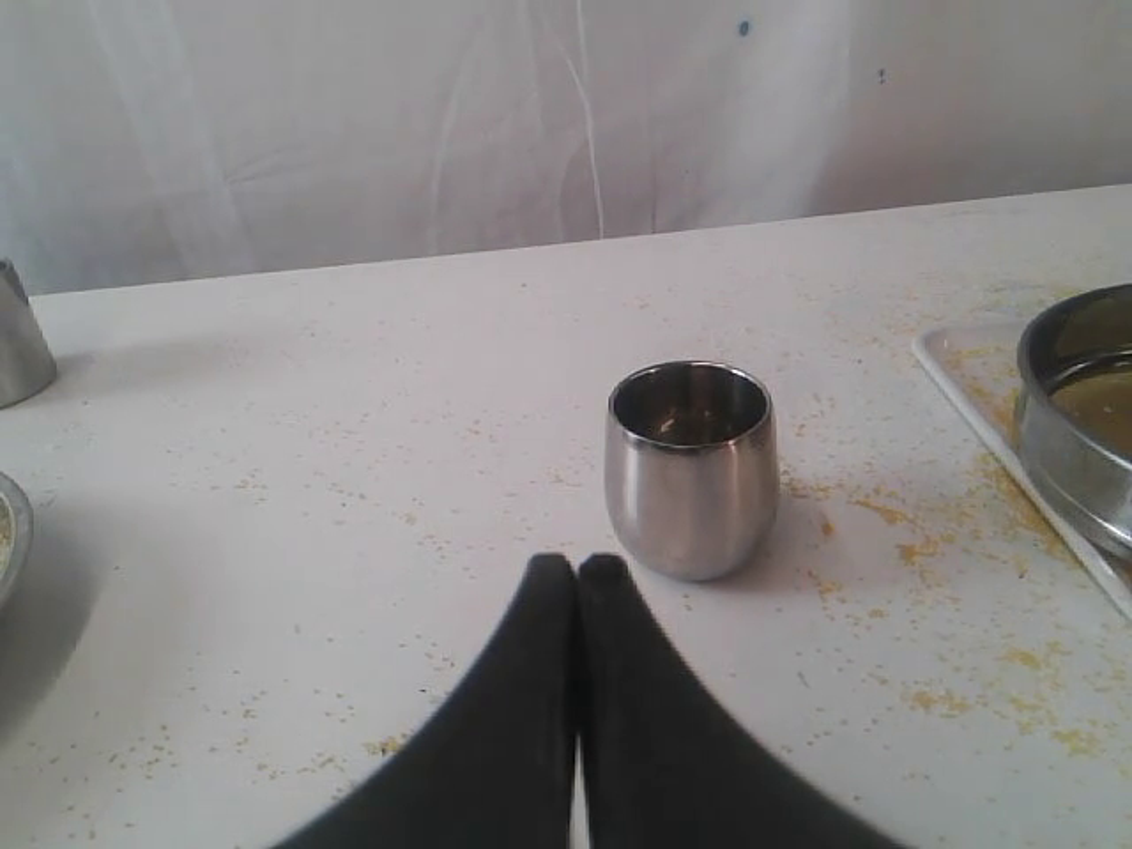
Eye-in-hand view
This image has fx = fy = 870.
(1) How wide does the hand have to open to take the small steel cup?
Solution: Maybe 7.2 cm.
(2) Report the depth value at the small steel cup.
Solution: Close to 33.4 cm.
